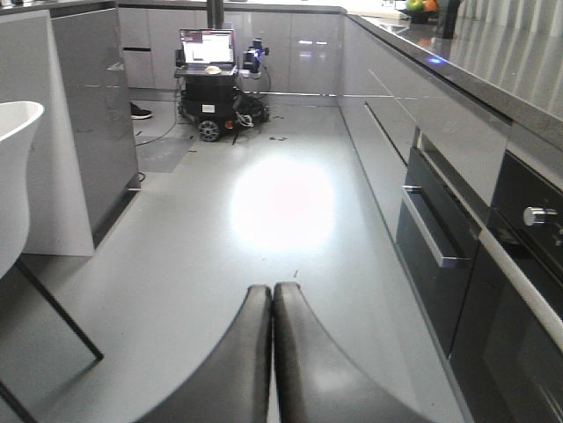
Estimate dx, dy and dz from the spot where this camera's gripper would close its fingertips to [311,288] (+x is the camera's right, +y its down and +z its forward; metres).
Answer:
(0.149, 0.322, 1.468)

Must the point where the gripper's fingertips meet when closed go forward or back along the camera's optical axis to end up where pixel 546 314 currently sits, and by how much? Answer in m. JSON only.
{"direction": "forward", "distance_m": 0.547}

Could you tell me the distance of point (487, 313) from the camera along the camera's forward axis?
0.924 metres

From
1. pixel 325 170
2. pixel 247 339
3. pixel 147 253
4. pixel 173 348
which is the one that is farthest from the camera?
pixel 325 170

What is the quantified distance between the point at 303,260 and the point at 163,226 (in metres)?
0.667

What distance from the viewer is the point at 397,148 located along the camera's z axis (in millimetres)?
1753

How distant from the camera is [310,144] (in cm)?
298.2

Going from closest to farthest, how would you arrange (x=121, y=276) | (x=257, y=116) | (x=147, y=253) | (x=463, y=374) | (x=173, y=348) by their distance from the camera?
(x=463, y=374) < (x=173, y=348) < (x=121, y=276) < (x=147, y=253) < (x=257, y=116)

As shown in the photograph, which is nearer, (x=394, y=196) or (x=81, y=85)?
(x=81, y=85)

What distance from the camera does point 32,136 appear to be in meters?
0.838

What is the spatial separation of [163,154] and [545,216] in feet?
7.777

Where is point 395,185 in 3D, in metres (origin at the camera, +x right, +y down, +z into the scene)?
(0.500, -0.027, 1.749)

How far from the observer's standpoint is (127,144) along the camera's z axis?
2.117 metres

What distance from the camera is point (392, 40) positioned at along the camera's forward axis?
5.595 ft

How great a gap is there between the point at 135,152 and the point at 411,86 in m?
1.386

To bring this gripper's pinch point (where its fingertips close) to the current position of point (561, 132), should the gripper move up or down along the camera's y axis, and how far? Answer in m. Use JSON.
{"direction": "up", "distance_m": 0.119}

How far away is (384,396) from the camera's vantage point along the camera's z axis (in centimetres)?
6.9

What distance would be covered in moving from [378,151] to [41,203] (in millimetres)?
1459

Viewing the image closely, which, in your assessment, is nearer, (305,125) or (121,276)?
(121,276)

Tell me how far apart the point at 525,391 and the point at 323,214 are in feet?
4.563

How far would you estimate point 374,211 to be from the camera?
213.7 centimetres

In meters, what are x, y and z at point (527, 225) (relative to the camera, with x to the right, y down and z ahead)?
(0.451, 0.058, 0.770)

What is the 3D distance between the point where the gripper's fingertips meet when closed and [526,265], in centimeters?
79.4

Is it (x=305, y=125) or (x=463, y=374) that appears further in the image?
(x=305, y=125)

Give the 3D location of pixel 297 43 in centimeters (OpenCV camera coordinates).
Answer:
(22.7, -125.0, 367.4)

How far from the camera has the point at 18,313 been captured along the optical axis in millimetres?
1439

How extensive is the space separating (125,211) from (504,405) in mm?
1727
